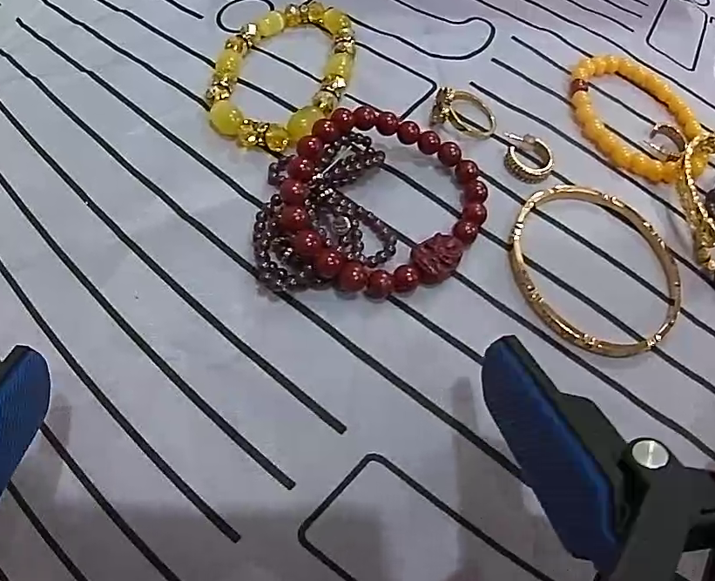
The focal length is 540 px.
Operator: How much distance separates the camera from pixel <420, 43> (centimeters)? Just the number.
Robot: 20.2
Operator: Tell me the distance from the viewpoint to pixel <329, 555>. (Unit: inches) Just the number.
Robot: 4.6
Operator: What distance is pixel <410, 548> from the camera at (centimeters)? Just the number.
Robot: 11.9
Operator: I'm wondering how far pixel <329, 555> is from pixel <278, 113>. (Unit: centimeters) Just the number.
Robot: 14.4
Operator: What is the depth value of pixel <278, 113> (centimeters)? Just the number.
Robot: 18.2
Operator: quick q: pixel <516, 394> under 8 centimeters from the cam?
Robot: no
